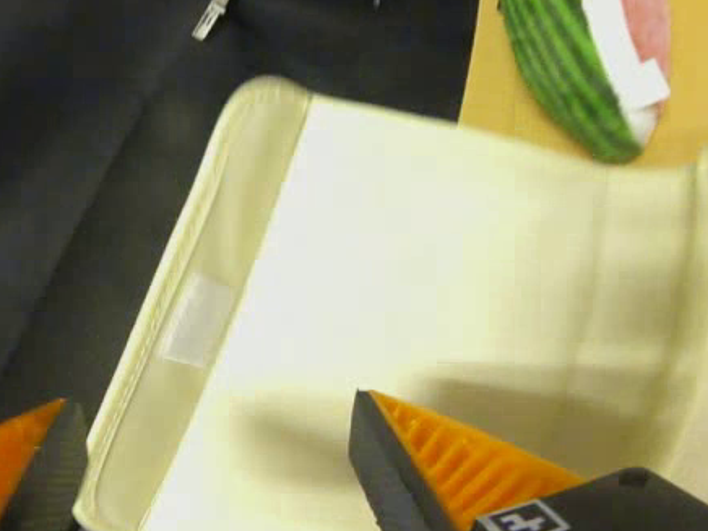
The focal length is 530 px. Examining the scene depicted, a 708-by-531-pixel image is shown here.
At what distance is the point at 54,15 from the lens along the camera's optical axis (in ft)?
2.114

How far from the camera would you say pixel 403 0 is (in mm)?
852

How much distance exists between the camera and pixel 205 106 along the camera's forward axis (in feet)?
2.695

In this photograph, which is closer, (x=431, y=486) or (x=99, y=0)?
(x=431, y=486)

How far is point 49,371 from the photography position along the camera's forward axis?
27.48 inches

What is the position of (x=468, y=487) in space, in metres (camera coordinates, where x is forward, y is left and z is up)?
(0.107, -0.028, -0.056)

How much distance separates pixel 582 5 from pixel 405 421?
395 millimetres

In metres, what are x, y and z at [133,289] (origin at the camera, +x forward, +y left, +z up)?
(0.770, 0.334, -0.050)

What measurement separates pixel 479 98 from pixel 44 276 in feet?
2.163

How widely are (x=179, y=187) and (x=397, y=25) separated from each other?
0.542 m

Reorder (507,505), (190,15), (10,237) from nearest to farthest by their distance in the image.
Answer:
(507,505), (10,237), (190,15)

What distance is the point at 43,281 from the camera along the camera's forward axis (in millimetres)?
687

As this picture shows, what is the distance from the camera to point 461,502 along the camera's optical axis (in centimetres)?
10.1

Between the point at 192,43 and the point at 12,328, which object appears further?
the point at 192,43

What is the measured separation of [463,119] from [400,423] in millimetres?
534

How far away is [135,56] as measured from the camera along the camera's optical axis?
29.21 inches

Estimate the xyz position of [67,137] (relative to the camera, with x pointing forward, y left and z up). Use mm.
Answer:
(689, 423, 215)

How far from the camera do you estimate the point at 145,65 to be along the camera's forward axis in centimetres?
75.4

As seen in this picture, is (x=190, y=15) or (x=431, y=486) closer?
(x=431, y=486)

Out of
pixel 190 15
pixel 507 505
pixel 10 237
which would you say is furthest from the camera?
pixel 190 15

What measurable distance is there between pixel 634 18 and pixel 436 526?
1.395 ft

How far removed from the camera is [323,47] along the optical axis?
0.927 m

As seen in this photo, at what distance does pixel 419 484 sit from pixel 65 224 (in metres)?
0.746
